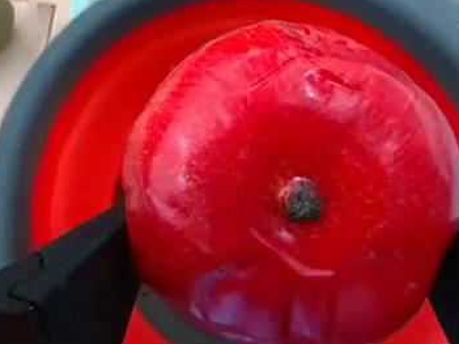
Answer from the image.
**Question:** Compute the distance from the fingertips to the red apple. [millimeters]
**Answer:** Around 34 mm, I'd say.

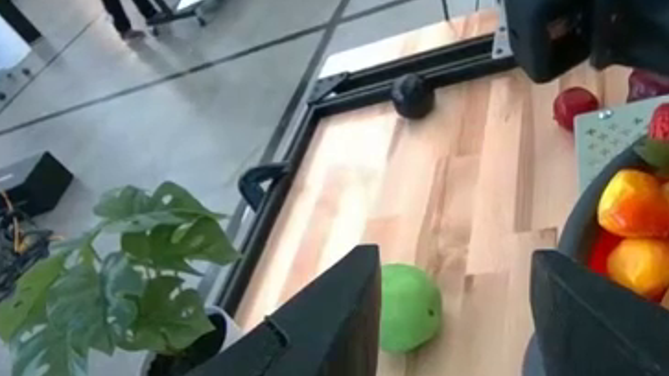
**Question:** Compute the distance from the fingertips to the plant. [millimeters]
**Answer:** Around 388 mm, I'd say.

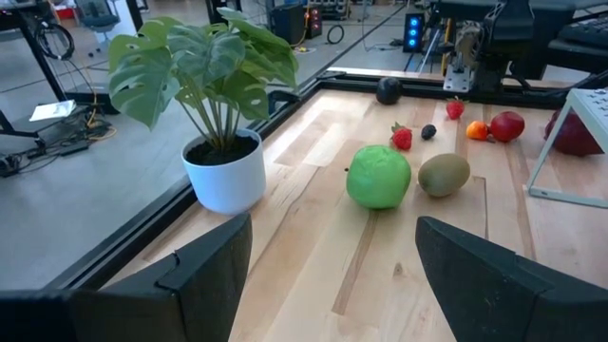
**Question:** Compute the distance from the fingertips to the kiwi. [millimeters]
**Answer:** Around 311 mm, I'd say.

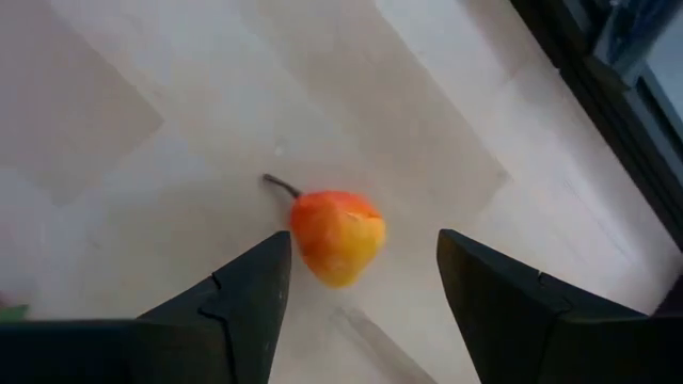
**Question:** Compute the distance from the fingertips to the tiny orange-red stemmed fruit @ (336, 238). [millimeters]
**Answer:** Around 12 mm, I'd say.

